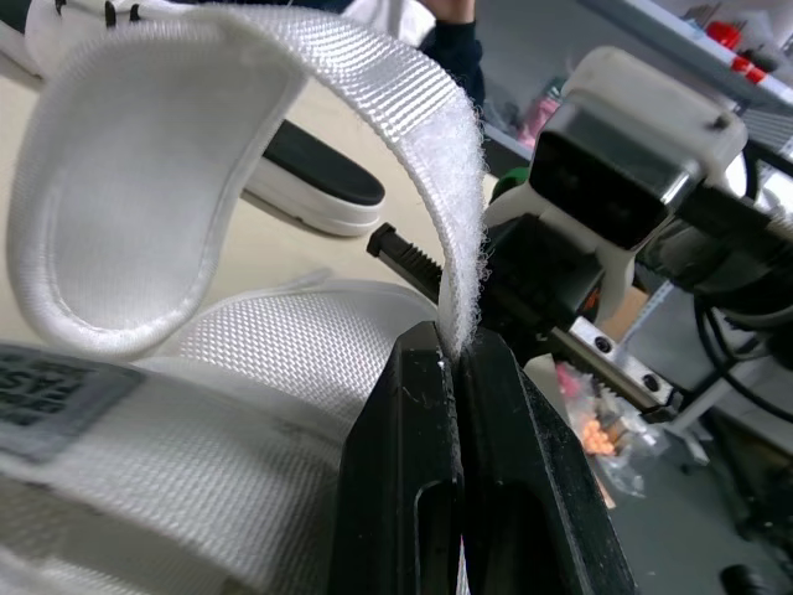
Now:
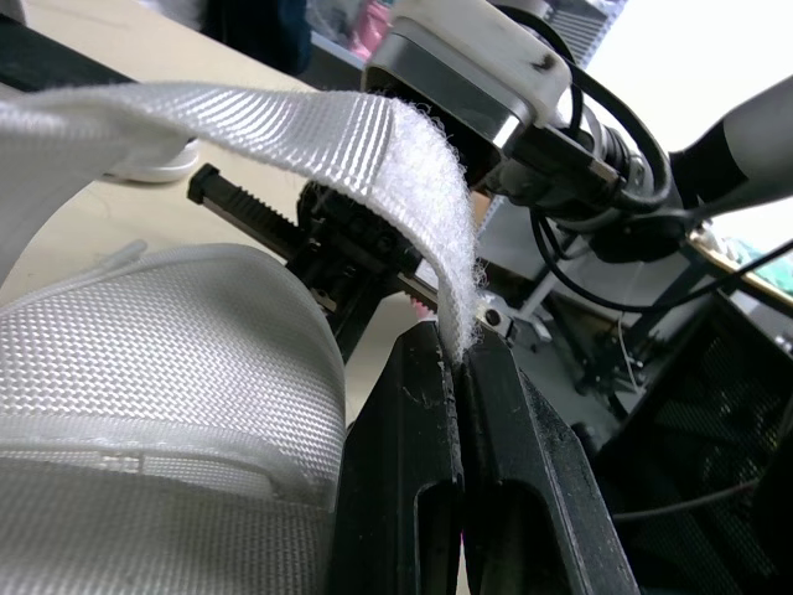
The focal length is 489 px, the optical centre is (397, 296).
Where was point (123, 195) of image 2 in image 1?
[316, 242]
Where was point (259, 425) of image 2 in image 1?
hidden
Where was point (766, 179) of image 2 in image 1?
out of view
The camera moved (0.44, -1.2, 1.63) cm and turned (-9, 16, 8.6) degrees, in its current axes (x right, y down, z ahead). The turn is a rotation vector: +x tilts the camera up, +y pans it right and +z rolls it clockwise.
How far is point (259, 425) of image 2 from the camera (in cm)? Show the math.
Match in image 1: hidden, so can't triangulate
Estimated depth ≈ 8.8 cm
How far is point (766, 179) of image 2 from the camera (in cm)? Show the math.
Match in image 1: out of view, so can't triangulate
Estimated depth ≈ 26.3 cm
